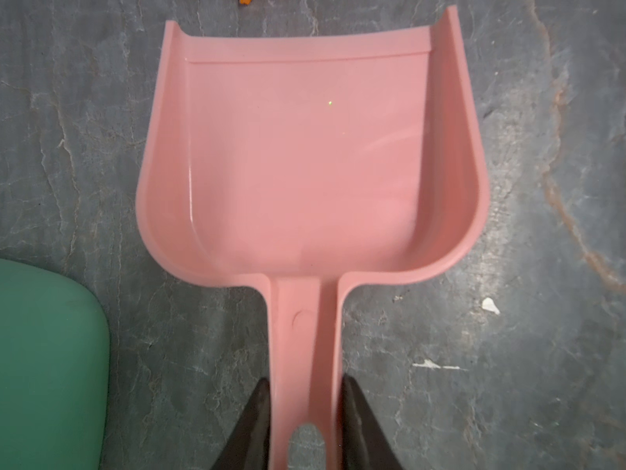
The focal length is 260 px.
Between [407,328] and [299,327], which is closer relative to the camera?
[299,327]

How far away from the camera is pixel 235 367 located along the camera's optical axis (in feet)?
0.560

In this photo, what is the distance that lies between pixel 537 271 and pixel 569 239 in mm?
23

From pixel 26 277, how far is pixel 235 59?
17.5cm

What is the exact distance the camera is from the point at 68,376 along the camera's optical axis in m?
0.148

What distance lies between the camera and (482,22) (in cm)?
15.3

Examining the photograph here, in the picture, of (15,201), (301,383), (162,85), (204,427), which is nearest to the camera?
(301,383)

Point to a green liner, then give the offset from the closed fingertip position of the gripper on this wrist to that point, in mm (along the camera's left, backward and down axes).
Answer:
[16, 357], offset (145, -33, 5)

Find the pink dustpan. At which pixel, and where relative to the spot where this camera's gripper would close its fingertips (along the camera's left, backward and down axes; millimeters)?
(309, 163), offset (-1, -36, -85)

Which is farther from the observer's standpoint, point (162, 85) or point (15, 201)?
point (15, 201)

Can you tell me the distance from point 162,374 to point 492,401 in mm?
208

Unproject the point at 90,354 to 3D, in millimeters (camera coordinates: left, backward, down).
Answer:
(142, -163, 71)

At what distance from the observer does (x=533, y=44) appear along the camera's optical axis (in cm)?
15.0

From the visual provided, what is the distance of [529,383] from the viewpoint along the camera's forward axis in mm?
148

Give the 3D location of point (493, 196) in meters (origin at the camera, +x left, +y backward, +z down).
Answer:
(-0.103, -0.152, -0.020)

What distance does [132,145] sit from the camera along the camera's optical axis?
18.2cm

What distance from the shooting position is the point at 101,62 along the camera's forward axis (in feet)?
0.608

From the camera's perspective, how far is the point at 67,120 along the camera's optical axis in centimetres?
18.9

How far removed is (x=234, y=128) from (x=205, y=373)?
0.482 feet
